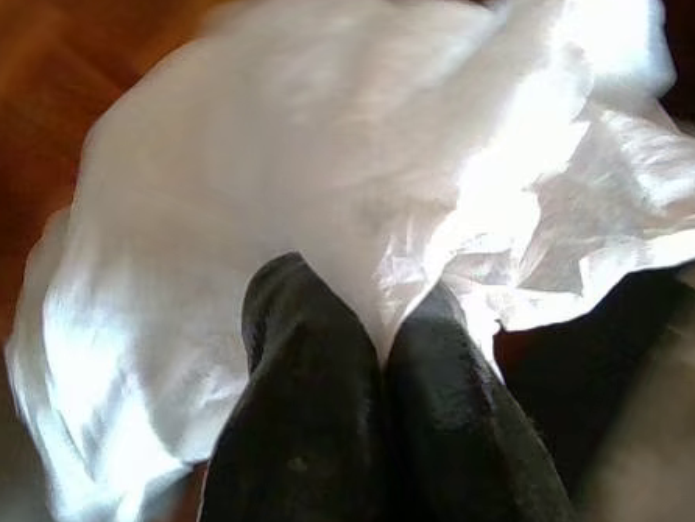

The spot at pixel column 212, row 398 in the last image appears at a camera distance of 5 inches.
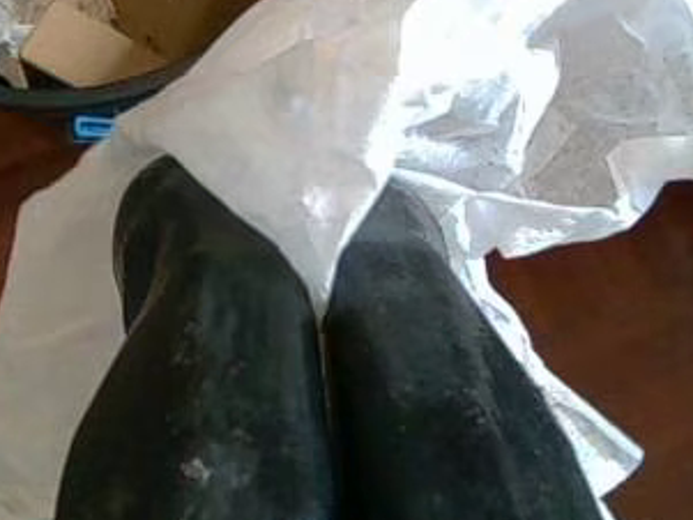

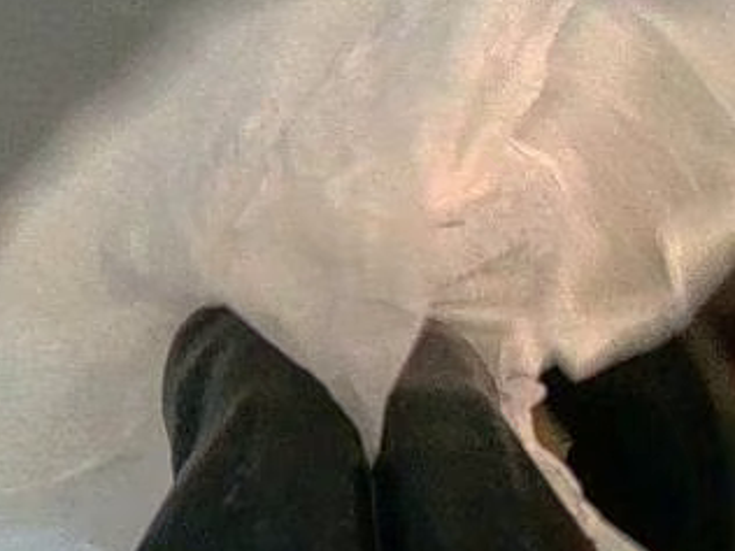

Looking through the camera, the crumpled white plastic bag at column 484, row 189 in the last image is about 3 inches away.
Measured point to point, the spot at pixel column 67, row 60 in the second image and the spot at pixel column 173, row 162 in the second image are 18 inches apart.
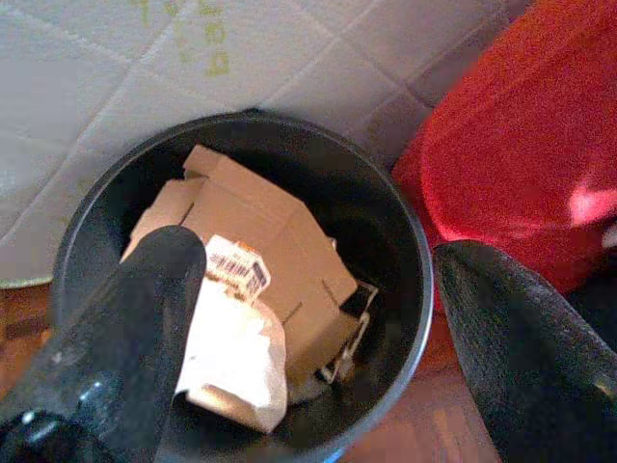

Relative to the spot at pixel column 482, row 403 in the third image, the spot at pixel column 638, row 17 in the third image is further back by 2 inches.
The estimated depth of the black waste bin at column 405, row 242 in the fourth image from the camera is 14 inches.
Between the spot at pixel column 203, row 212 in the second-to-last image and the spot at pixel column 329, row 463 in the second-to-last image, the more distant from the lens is the spot at pixel column 203, row 212 in the second-to-last image.
